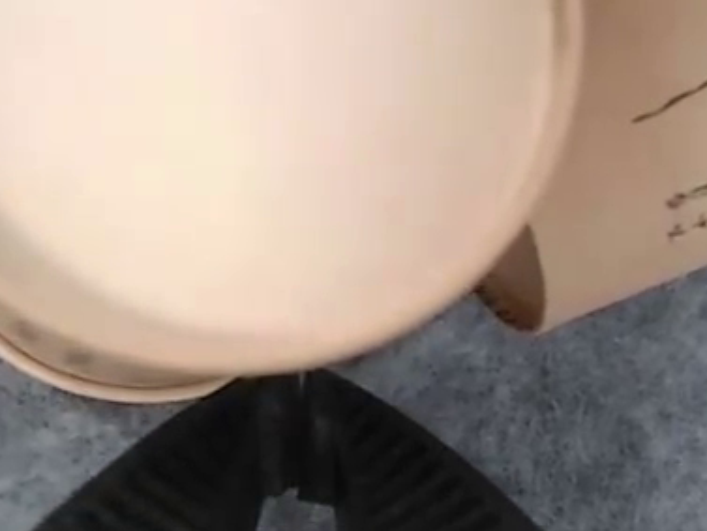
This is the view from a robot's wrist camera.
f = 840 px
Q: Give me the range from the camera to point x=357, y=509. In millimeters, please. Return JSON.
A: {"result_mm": 103}
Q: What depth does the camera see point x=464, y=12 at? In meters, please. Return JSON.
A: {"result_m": 0.072}
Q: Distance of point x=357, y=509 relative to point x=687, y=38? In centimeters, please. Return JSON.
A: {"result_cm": 7.0}
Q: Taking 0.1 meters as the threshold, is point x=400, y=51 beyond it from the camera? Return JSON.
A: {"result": false}
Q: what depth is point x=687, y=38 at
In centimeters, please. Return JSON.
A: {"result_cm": 10.3}
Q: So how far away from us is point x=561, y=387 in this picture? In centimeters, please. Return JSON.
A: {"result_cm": 16.1}
